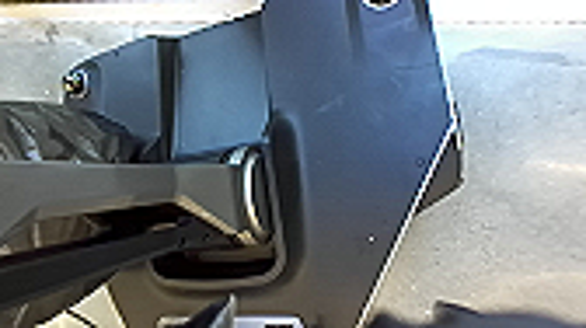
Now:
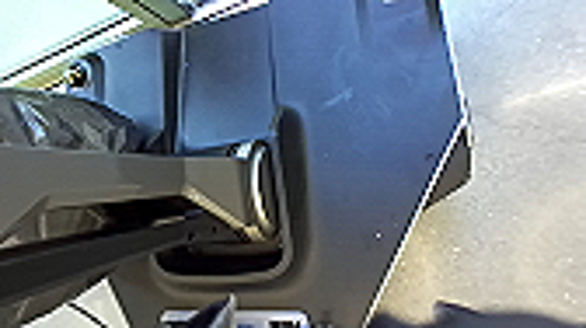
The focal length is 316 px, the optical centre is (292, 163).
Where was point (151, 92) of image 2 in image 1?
[149, 102]
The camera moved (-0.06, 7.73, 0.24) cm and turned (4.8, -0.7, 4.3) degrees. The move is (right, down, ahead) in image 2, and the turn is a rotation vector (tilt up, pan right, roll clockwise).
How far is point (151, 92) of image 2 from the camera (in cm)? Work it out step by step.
Match in image 1: (149, 102)
Lens distortion: small
With the camera's turn undone = (149, 102) rotated by (-4.8, 0.7, -4.3) degrees = (152, 140)
Shift in y = 140 − 92 = 48 px
Pixels from centre = 140 − 163 = -23 px
Depth = (focal length × move down − pixels from centre × move ahead) / shift = (316 × 7.73 − (-23) × 0.24) / 48 = (2442.68 − (-5.52)) / 48 = 2448.2 / 48 = 51.0 cm
